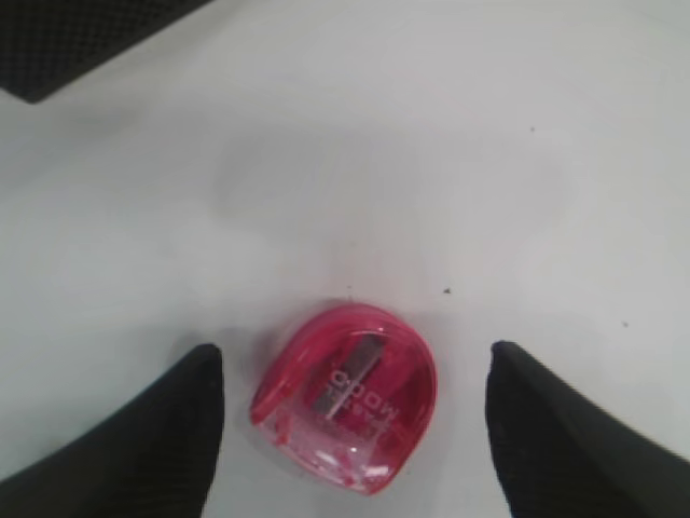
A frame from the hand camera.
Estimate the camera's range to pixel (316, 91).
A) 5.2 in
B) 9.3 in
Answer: A)
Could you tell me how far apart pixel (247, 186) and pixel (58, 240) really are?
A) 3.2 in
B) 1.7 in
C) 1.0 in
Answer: B)
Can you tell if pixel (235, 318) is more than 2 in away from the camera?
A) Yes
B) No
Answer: A)
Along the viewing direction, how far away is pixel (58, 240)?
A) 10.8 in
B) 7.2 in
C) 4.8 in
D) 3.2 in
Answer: C)
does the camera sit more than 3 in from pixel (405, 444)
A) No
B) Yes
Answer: B)
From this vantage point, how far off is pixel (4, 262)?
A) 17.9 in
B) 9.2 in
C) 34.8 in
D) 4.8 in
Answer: D)
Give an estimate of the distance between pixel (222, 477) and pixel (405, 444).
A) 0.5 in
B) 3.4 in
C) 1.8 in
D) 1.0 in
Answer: C)
